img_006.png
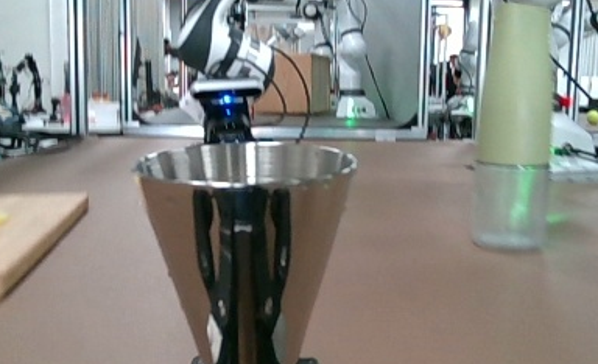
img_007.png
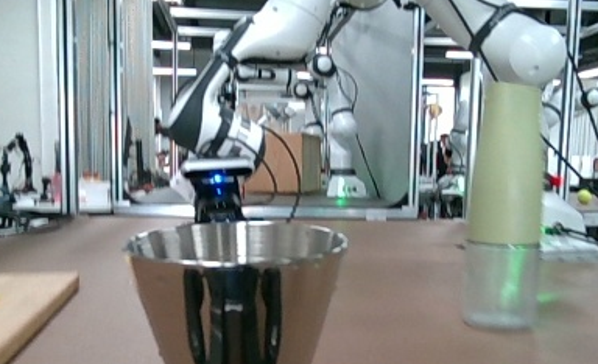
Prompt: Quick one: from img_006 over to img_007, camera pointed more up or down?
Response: up

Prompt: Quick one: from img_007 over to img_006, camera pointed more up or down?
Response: down

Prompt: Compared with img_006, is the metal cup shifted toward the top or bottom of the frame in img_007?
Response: bottom

